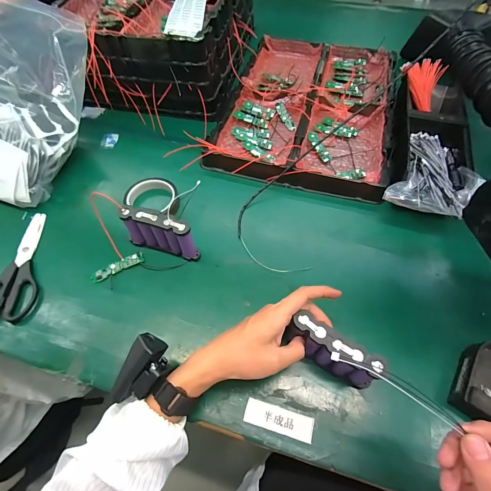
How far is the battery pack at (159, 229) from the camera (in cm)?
43.5
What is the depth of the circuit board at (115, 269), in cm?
44.5
